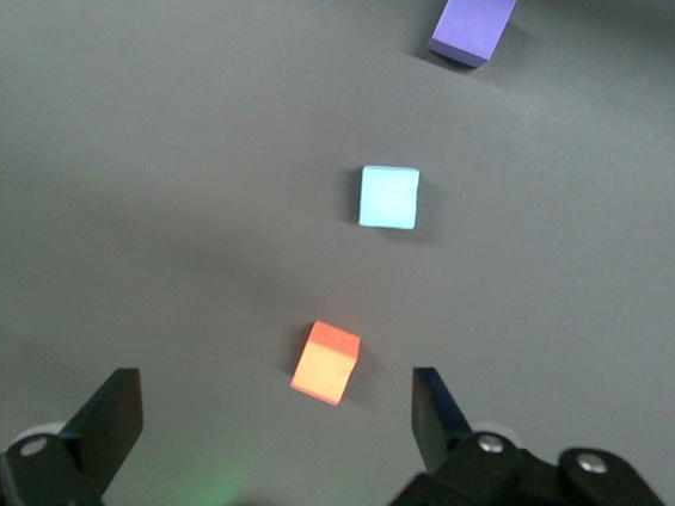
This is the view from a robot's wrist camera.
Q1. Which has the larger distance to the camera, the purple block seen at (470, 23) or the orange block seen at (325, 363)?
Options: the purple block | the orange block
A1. the orange block

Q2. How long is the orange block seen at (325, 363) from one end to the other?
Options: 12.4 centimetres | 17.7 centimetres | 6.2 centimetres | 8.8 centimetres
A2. 8.8 centimetres

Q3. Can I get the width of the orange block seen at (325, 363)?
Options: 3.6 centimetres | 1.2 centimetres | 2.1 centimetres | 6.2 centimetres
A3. 6.2 centimetres

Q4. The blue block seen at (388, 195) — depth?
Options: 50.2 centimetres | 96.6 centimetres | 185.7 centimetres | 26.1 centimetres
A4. 50.2 centimetres

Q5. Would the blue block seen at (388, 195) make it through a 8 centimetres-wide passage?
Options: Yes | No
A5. Yes

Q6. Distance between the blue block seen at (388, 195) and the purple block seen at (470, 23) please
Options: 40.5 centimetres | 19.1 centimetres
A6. 19.1 centimetres

